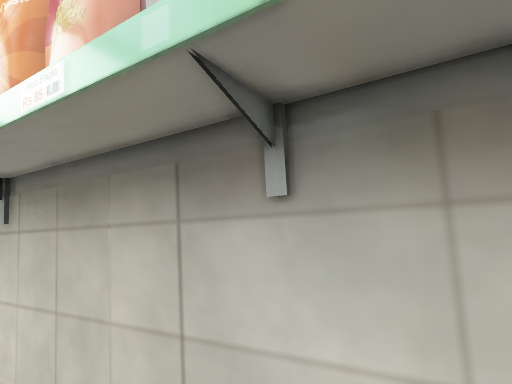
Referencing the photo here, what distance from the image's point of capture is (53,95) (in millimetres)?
253

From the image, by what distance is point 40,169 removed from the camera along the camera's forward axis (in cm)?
58.5

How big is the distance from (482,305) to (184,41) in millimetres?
288

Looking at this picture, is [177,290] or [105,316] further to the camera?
[105,316]

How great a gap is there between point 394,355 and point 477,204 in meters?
0.14

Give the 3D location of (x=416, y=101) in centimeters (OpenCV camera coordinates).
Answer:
(14.2, -8.0, 26.3)

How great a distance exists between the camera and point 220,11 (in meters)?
0.17

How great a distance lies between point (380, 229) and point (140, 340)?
1.174 ft

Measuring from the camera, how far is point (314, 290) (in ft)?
0.98

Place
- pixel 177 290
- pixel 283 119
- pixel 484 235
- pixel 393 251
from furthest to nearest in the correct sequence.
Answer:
pixel 177 290
pixel 283 119
pixel 393 251
pixel 484 235

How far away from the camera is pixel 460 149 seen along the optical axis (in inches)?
9.59

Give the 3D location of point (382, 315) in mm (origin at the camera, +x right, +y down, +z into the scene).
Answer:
(113, 110, 266)

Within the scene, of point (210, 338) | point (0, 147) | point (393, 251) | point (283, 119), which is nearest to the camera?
point (393, 251)

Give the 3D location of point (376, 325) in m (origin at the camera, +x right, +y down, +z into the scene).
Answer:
(0.108, 0.120, 0.268)

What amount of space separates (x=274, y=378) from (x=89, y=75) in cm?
33.3

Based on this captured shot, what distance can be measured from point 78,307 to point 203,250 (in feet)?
0.95

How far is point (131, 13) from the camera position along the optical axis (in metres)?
0.27

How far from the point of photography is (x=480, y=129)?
23.8 centimetres

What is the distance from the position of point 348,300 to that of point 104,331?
384 millimetres

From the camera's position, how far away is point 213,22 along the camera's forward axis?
0.17 meters

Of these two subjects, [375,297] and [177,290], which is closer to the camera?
[375,297]

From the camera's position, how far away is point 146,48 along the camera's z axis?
197 mm
